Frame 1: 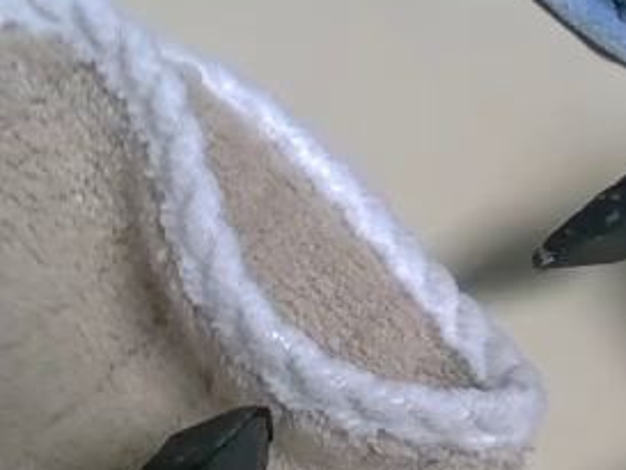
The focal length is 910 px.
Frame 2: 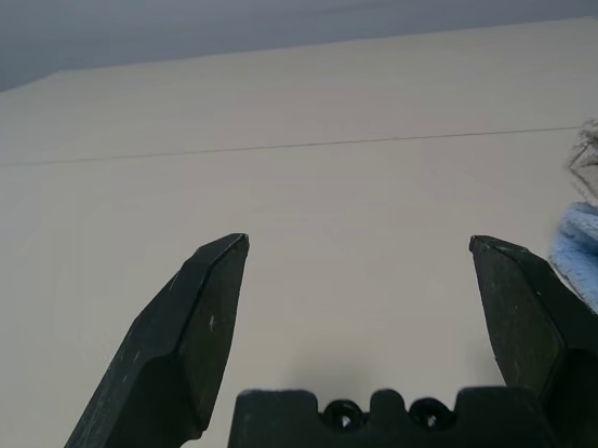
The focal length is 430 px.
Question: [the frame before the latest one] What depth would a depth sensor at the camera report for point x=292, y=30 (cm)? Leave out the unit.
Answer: 28.0

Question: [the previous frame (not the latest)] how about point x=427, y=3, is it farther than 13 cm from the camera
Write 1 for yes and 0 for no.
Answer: 1

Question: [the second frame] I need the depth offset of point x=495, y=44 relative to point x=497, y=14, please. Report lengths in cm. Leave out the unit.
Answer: -17.2

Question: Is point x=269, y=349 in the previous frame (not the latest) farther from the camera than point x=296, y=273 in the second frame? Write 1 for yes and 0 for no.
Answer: 0

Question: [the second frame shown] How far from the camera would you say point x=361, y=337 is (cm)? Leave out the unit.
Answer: 18.1

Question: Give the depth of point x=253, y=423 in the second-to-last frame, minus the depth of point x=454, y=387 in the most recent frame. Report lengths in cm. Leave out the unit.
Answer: -3.7

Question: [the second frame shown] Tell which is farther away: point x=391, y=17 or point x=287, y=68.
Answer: point x=391, y=17

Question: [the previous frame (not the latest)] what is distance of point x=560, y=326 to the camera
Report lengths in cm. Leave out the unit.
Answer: 25.0

